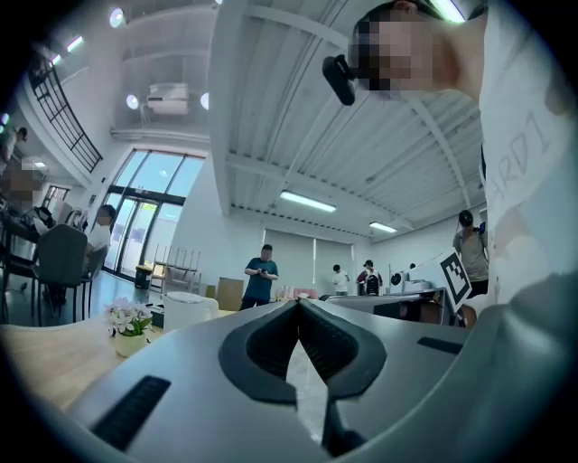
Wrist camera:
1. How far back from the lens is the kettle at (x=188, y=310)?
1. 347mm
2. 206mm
1
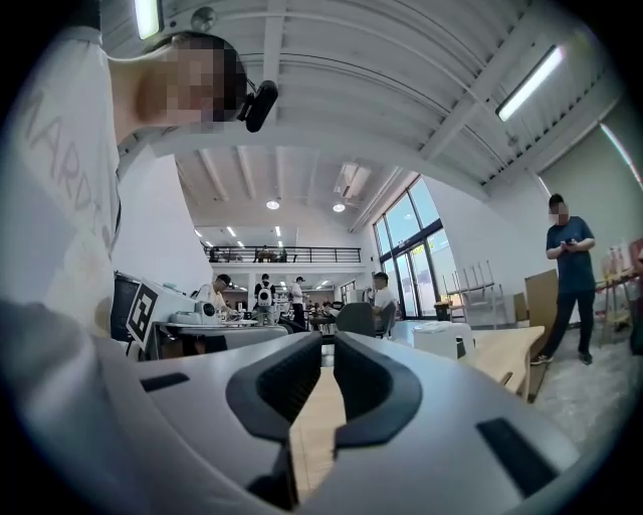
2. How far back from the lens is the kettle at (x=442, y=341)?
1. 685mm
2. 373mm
2
